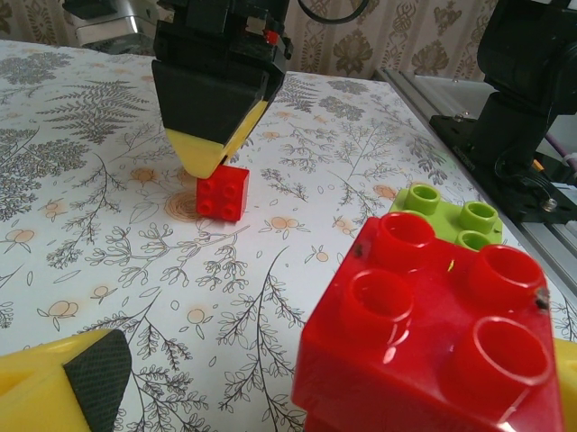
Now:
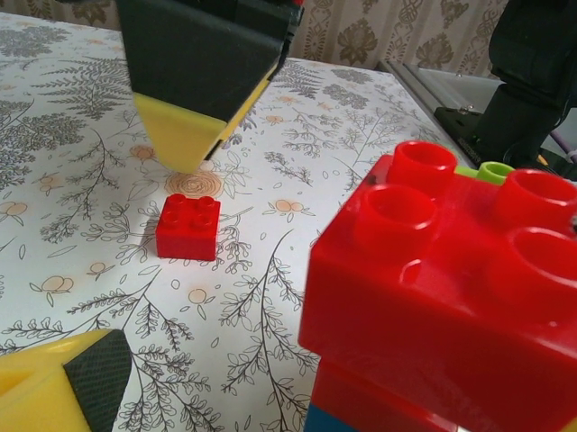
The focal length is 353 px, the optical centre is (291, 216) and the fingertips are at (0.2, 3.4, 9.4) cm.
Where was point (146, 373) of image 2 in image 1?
[147, 393]
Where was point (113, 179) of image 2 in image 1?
[114, 203]
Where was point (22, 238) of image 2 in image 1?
[30, 264]
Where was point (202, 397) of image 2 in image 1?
[200, 415]
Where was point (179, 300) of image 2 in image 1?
[179, 320]
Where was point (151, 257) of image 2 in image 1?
[152, 279]
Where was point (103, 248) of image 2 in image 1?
[106, 272]
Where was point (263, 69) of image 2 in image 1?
[246, 110]
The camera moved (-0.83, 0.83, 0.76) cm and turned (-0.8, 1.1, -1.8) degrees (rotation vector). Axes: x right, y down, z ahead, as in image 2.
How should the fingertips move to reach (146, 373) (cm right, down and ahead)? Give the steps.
In image 1: (147, 393)
Lens distortion: small, but the shift is too small to rely on once the turn is undone
Depth by eye ≈ 14.6 cm
Right of the camera = (x − centre x) × depth ÷ focal length = (146 − 291) × 14.6 ÷ 353 = -6.0 cm
Down from the camera = (y − centre y) × depth ÷ focal length = (373 − 216) × 14.6 ÷ 353 = 6.5 cm
From the fingertips = (right, down, depth) − fingertips = (-6.0, 6.5, 14.6) − (0.2, 3.4, 9.4) = (-6.2, 3.1, 5.2) cm
Between the fingers? no
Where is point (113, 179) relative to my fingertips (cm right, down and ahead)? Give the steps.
In image 1: (114, 203)
Lens distortion: small
Corrected for the turn = (114, 203) rotated by (0.8, -1.1, 1.8) degrees = (106, 192)
Parallax in y = 192 − 179 = 13 px
Pixels from centre = 192 − 216 = -24 px
Depth = (focal length × move down − pixels from centre × move ahead) ÷ parallax = (353 × 0.83 − (-24) × 0.76) ÷ 13 = (292.99 − (-18.24)) ÷ 13 = 311.23 ÷ 13 = 23.9 cm
Right of the camera = (x − centre x) × depth ÷ focal length = (113 − 291) × 23.9 ÷ 353 = -12.1 cm
Down from the camera = (y − centre y) × depth ÷ focal length = (179 − 216) × 23.9 ÷ 353 = -2.5 cm
From the fingertips = (right, down, depth) − fingertips = (-12.1, -2.5, 23.9) − (0.2, 3.4, 9.4) = (-12.3, -5.9, 14.5) cm
Between the fingers? no
